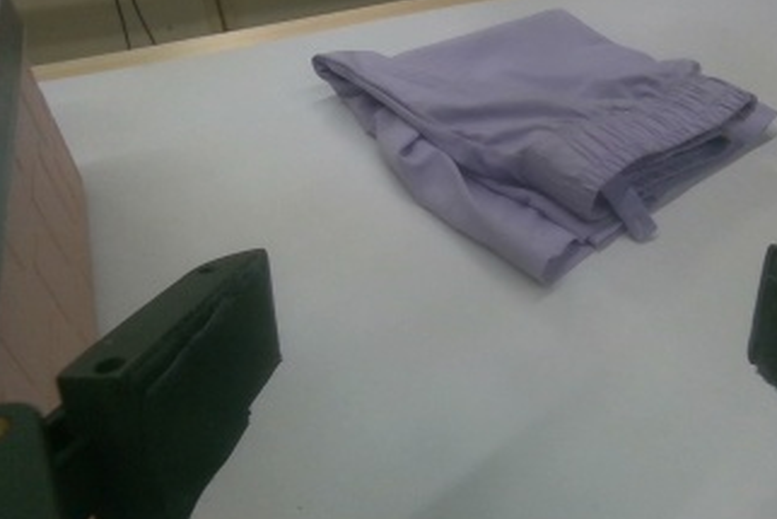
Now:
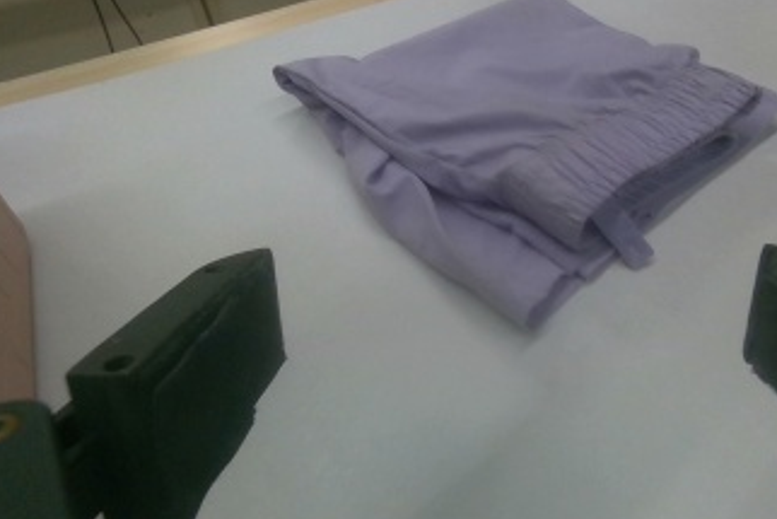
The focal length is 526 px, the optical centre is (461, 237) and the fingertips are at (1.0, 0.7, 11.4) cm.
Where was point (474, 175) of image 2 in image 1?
[497, 151]
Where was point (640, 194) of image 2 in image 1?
[646, 179]
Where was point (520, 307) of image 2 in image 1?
[537, 261]
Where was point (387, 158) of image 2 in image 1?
[417, 136]
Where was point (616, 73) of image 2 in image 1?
[626, 78]
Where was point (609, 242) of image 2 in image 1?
[617, 216]
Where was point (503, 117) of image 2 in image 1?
[524, 104]
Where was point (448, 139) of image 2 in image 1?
[474, 122]
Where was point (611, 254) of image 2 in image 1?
[619, 227]
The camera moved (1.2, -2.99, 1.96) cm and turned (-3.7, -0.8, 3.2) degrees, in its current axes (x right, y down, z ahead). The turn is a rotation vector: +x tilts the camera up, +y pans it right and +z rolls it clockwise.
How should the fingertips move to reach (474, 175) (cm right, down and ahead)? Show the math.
Match in image 1: (497, 151)
Lens distortion: small
Corrected for the turn = (497, 151) rotated by (3.7, 0.8, -3.2) degrees = (499, 113)
Shift in y = 113 - 175 = -62 px
Pixels from centre = 113 - 237 = -124 px
Depth = (focal length * move down - pixels from centre * move ahead) / shift = (526 * (-2.99) - (-124) * 1.96) / (-62) = (-1572.74 - (-243.04)) / (-62) = -1329.7 / (-62) = 21.4 cm
Right of the camera = (x - centre x) * depth / focal length = (474 - 461) * 21.4 / 526 = 0.5 cm
Down from the camera = (y - centre y) * depth / focal length = (175 - 237) * 21.4 / 526 = -2.5 cm
From the fingertips = (right, down, depth) - fingertips = (0.5, -2.5, 21.4) - (1.0, 0.7, 11.4) = (-0.5, -3.2, 10.0) cm
If I closed now, would that point be between the fingertips? no
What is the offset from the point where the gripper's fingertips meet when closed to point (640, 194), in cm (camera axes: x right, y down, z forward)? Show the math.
Match in image 1: (646, 179)
Lens distortion: small
Corrected for the turn = (646, 179) rotated by (3.7, 0.8, -3.2) degrees = (652, 133)
Shift in y = 133 - 194 = -61 px
Pixels from centre = 133 - 237 = -104 px
Depth = (focal length * move down - pixels from centre * move ahead) / shift = (526 * (-2.99) - (-104) * 1.96) / (-61) = (-1572.74 - (-203.84)) / (-61) = -1368.9 / (-61) = 22.4 cm
Right of the camera = (x - centre x) * depth / focal length = (640 - 461) * 22.4 / 526 = 7.6 cm
Down from the camera = (y - centre y) * depth / focal length = (194 - 237) * 22.4 / 526 = -1.8 cm
From the fingertips = (right, down, depth) - fingertips = (7.6, -1.8, 22.4) - (1.0, 0.7, 11.4) = (6.6, -2.5, 11.0) cm
If I closed now, would that point be between the fingertips? no
